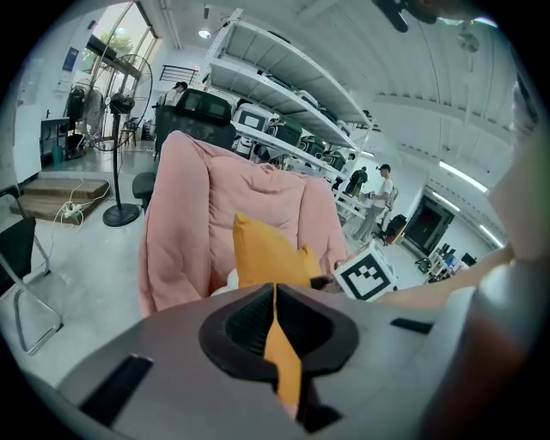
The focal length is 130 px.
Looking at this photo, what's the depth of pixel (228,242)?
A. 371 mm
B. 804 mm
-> A.
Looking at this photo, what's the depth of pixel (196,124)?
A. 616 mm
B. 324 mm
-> A.
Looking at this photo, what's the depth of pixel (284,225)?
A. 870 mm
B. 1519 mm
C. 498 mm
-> C.
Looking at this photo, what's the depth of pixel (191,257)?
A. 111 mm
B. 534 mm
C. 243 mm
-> C.
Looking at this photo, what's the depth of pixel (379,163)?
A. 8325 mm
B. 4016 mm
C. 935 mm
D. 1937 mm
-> B.
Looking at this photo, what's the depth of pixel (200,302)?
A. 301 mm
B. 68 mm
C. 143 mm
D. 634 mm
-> B.
